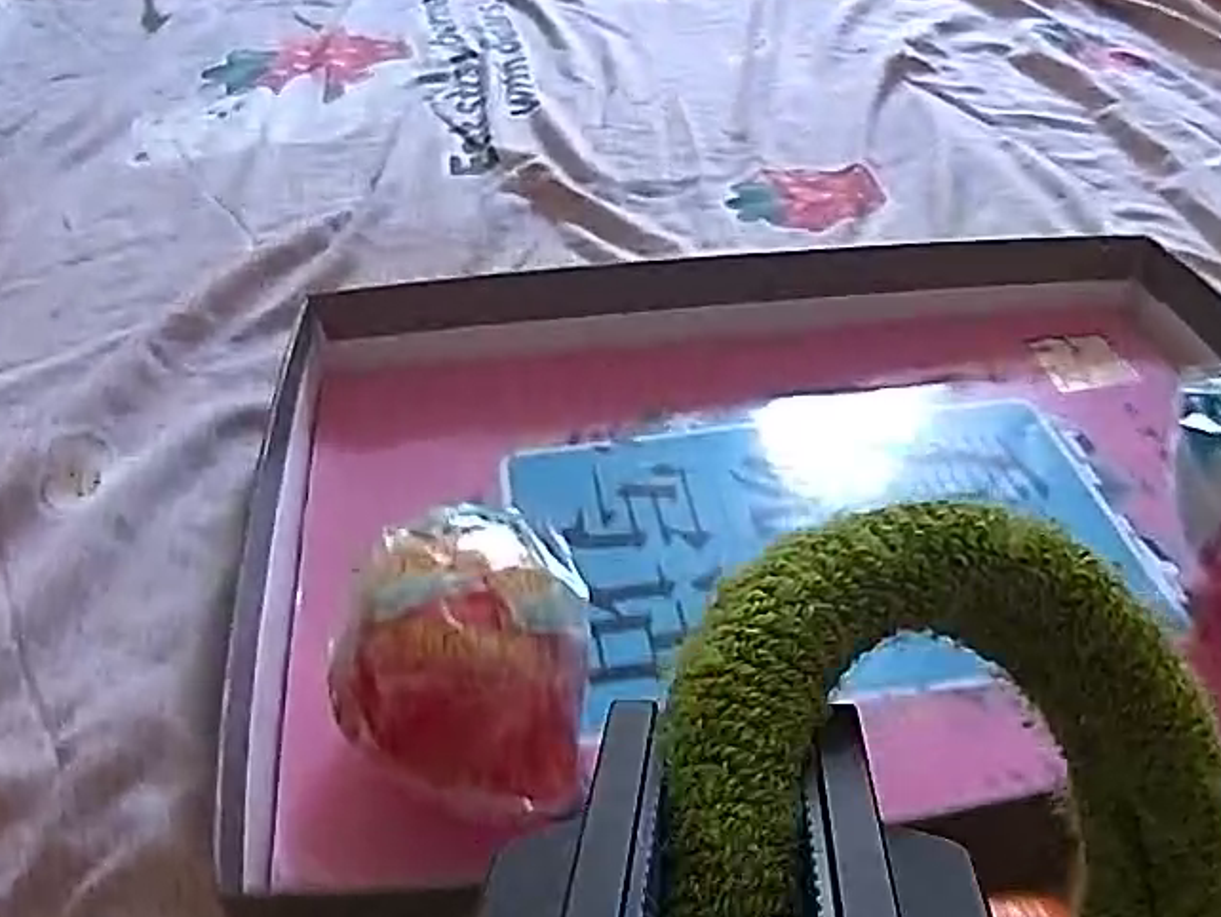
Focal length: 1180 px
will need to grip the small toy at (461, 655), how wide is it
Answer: 2.1 inches.
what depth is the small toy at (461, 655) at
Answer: 8.7 inches.
